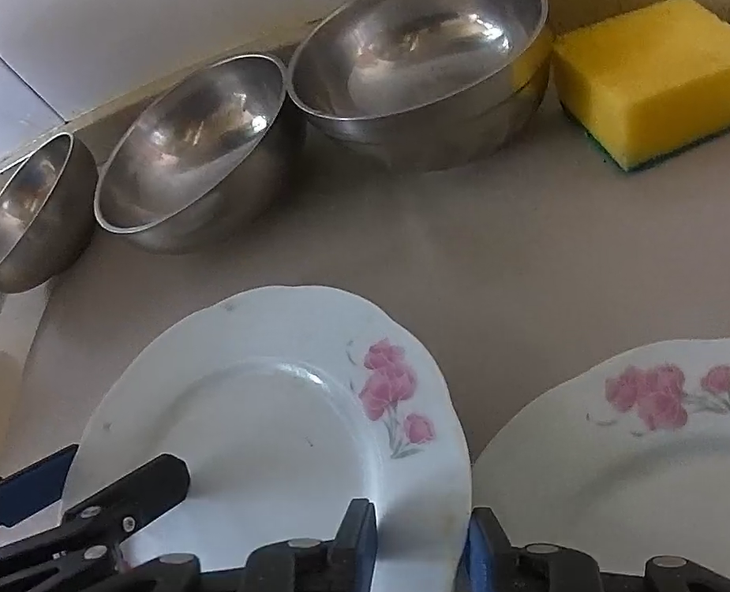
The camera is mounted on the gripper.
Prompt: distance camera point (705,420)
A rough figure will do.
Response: 6 inches

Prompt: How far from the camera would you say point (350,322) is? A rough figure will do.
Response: 7 inches

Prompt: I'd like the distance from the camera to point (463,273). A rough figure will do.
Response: 9 inches

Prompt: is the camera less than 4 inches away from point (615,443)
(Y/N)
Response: N

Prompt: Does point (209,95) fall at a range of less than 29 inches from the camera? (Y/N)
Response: Y

